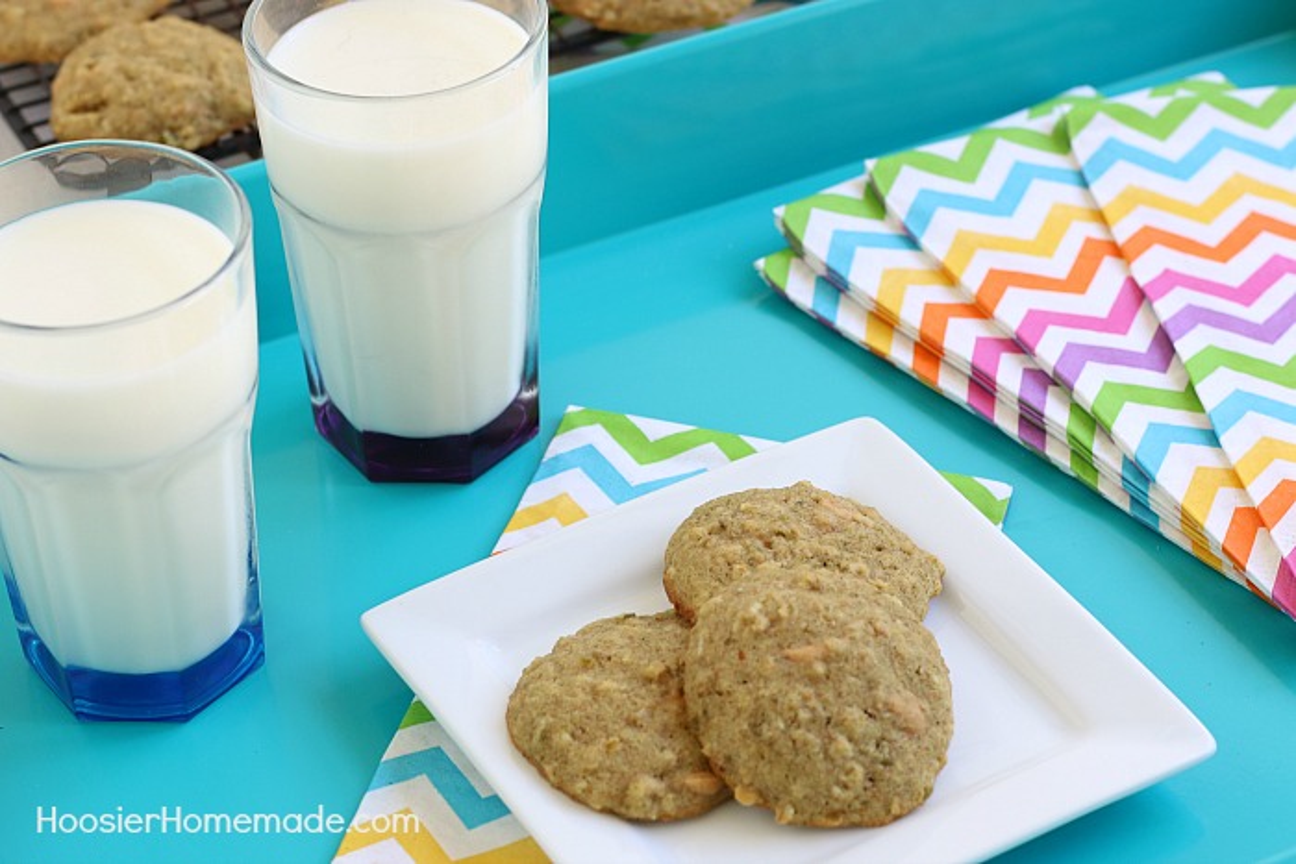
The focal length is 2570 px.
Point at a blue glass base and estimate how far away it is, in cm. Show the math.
Position in the image: (152, 685)
Endpoints: (50, 687), (263, 661)
Size in pixels = sqrt((263 - 50)^2 + (687 - 661)^2) = 215 px
Real size: about 5.2 cm
Depth = focal length * real size / size in pixels = 2570 * 5.2 / 215 = 62.2 cm
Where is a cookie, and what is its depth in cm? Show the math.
Position in the image: (793, 541)
Endpoints: (667, 544), (937, 559)
Size in pixels = sqrt((937 - 667)^2 + (559 - 544)^2) = 270 px
Real size: about 6.5 cm
Depth = focal length * real size / size in pixels = 2570 * 6.5 / 270 = 61.9 cm
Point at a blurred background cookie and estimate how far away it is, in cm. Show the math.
Position in the image: (152, 86)
Endpoints: (52, 93), (247, 78)
Size in pixels = sqrt((247 - 52)^2 + (93 - 78)^2) = 196 px
Real size: about 6.0 cm
Depth = focal length * real size / size in pixels = 2570 * 6.0 / 196 = 78.7 cm
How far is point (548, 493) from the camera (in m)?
0.681
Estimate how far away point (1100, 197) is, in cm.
76.8
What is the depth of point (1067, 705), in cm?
60.8
